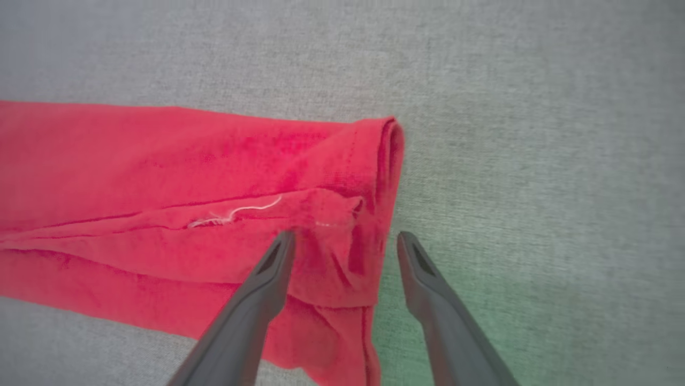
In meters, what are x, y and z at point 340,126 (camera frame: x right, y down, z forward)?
(-0.001, -0.031, 0.126)

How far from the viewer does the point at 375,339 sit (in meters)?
0.116

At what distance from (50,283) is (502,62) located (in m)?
0.273

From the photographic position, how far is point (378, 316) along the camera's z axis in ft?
0.385

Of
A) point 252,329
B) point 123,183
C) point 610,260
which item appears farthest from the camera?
point 123,183

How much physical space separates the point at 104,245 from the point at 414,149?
6.53 inches

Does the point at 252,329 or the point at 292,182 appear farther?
the point at 292,182

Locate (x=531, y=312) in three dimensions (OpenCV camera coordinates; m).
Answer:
(0.078, 0.049, 0.105)

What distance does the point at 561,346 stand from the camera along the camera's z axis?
0.332ft

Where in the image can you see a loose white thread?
(261,208)

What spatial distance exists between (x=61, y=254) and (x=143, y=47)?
137mm

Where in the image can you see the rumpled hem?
(342, 268)

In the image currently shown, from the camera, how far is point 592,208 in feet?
0.357

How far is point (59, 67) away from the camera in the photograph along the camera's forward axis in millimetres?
183

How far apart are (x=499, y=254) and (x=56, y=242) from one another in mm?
224

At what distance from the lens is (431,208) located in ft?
0.392

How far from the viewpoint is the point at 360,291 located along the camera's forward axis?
110 millimetres

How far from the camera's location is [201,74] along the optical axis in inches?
6.12
